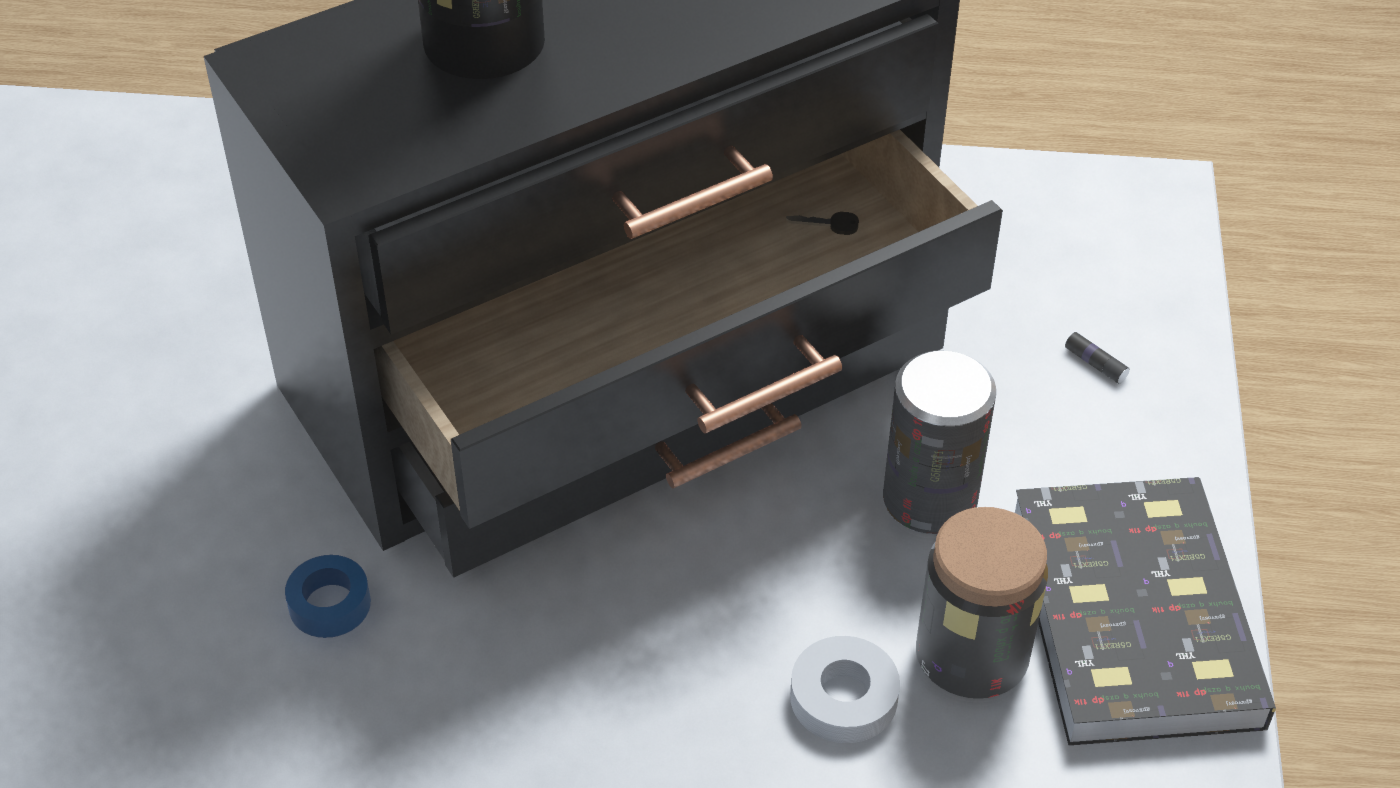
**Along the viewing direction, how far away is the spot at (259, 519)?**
About 4.6 feet.

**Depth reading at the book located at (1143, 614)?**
About 4.4 feet.

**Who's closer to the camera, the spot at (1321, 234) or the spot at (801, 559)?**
The spot at (801, 559).

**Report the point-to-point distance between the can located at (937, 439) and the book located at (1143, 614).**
About 0.6 feet.

